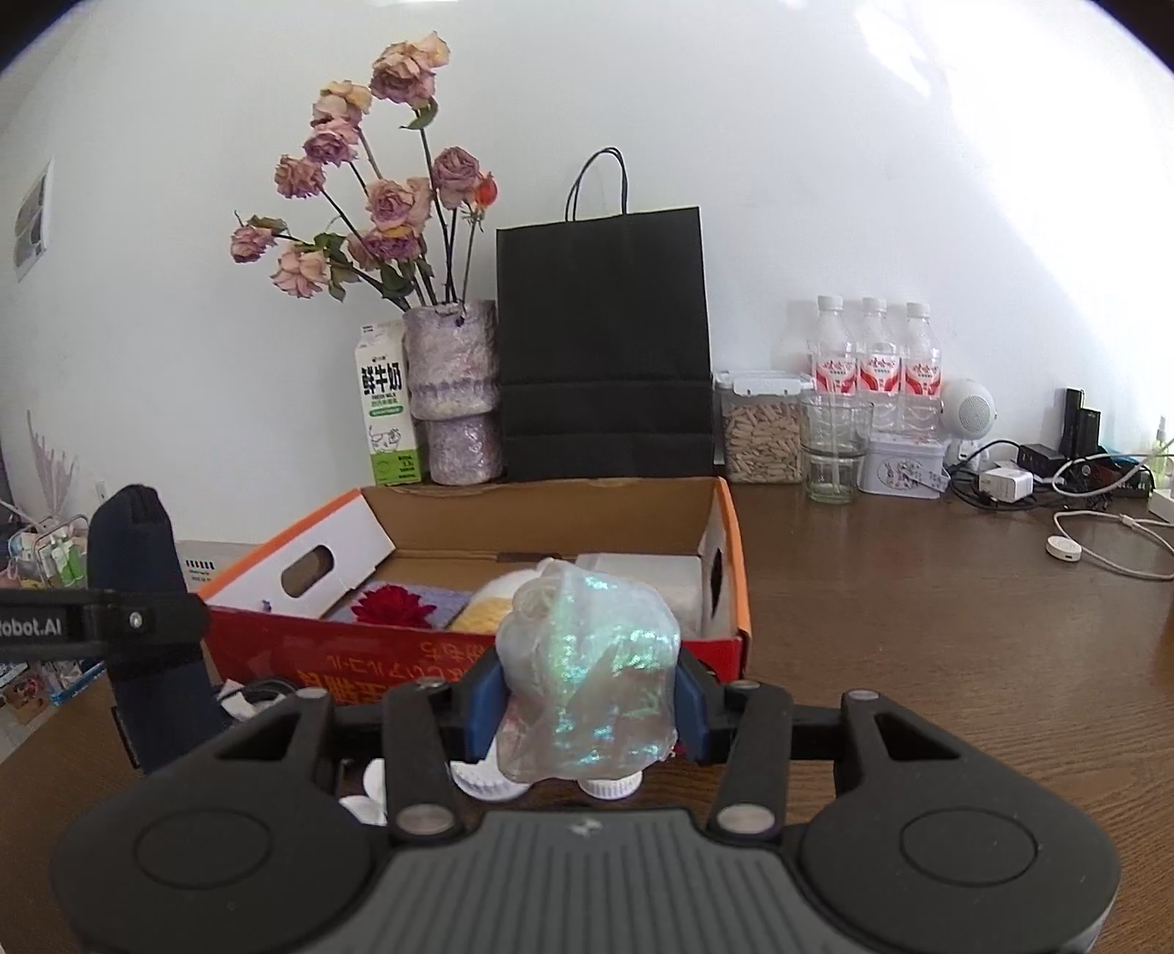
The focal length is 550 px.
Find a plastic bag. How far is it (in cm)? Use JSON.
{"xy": [588, 647], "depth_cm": 12.0}
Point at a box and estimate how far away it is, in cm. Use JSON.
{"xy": [381, 362], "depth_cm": 69.4}
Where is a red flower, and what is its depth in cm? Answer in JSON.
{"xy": [389, 604], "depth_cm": 34.5}
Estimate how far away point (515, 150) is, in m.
0.63
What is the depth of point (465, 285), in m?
0.66
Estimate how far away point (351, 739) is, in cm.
8.6
